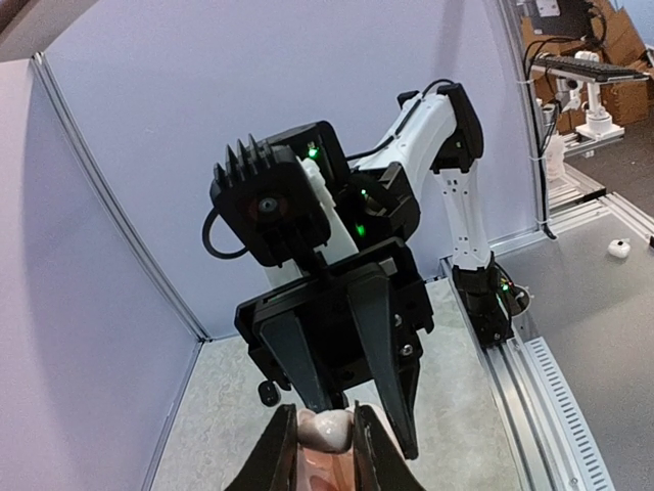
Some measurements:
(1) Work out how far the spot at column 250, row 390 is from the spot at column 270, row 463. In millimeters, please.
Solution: 741 millimeters
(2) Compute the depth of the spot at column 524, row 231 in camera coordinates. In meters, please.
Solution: 0.800 meters
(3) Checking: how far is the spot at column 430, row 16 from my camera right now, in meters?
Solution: 0.572 meters
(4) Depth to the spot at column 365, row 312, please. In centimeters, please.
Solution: 14.8 centimeters
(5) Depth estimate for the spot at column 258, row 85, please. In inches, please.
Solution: 26.1 inches
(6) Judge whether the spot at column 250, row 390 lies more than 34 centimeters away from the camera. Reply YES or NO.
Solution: YES
